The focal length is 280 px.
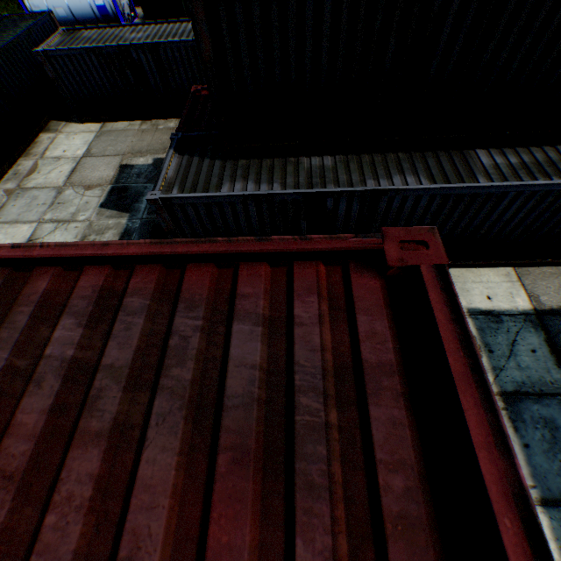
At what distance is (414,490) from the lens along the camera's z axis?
3.23 ft

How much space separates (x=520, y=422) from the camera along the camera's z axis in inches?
241

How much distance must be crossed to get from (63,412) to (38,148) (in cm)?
1733

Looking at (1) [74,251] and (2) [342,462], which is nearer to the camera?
(2) [342,462]

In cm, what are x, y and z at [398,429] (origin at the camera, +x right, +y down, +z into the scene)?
(46, 58, 108)

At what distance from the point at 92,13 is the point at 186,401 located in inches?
1211

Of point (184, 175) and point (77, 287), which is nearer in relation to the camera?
point (77, 287)

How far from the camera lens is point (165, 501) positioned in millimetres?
1009

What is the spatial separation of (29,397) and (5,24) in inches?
896

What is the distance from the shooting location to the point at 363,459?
3.47 feet

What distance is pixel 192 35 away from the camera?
11.8 m

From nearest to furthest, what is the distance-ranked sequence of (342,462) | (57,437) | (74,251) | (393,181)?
(342,462)
(57,437)
(74,251)
(393,181)

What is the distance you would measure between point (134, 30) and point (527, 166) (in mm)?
16252

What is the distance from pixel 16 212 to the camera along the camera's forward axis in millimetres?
10875

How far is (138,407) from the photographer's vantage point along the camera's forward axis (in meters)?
1.21

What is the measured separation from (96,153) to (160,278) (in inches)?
577

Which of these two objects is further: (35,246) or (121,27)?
(121,27)

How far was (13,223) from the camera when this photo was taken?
34.6ft

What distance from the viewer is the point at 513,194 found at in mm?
6039

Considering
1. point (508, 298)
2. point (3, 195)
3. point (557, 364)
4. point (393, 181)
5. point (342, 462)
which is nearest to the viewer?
point (342, 462)

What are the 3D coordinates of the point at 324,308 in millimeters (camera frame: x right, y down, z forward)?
(218, 136, 1384)

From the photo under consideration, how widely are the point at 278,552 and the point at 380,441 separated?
51cm

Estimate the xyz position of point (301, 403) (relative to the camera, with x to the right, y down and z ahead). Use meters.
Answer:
(0.08, 0.51, 1.16)
